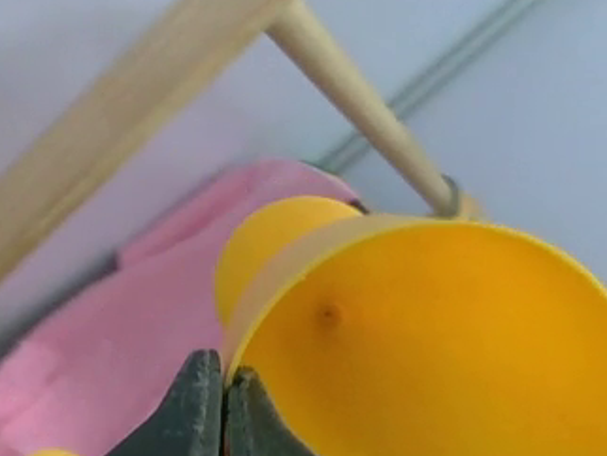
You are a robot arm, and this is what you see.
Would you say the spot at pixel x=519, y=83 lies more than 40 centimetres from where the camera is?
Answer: Yes
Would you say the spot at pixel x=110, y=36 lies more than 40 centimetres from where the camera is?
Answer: Yes
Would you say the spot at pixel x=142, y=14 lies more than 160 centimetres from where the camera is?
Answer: No
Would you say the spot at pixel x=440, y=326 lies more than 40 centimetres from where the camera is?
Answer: No
